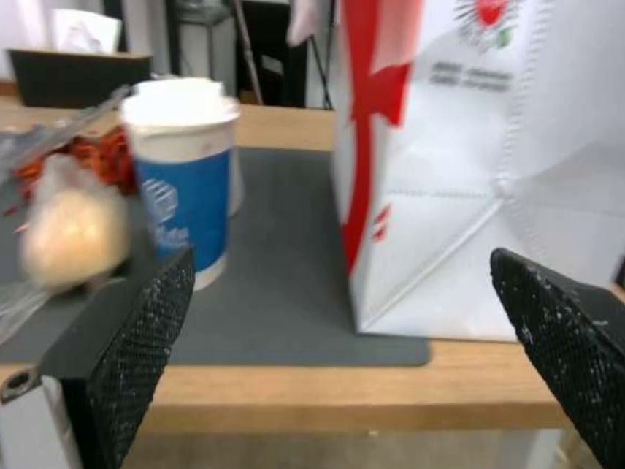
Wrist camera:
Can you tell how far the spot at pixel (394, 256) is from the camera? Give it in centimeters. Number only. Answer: 26.3
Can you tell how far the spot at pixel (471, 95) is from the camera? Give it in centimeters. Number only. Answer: 22.5
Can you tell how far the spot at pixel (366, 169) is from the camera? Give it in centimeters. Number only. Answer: 27.3
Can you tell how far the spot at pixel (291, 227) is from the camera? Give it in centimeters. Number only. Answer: 42.0
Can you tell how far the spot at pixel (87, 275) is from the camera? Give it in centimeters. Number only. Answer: 29.3
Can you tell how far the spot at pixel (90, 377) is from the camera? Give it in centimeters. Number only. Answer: 6.7
